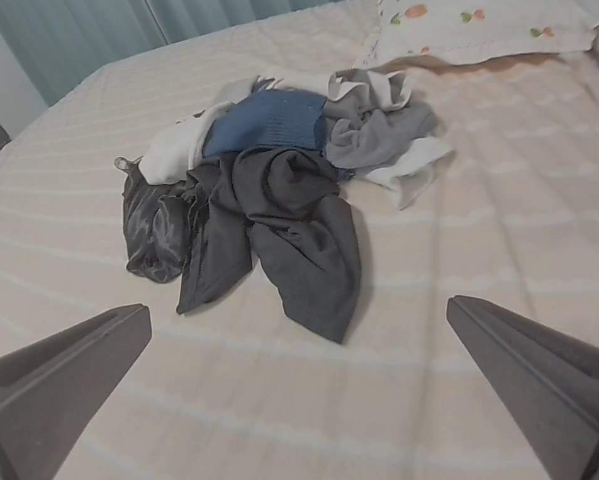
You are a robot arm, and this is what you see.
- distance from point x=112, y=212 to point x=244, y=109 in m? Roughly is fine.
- It's about 0.34 metres.
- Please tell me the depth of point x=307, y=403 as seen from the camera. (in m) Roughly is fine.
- 0.29 metres from the camera.
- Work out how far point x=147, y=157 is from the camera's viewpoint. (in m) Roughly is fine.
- Roughly 0.49 metres from the viewpoint.
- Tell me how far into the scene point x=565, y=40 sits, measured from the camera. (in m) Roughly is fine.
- About 0.39 metres from the camera.
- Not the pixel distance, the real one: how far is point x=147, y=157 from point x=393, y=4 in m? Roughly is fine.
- I get 0.62 metres.
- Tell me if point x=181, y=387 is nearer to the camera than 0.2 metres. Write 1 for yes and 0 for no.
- 0
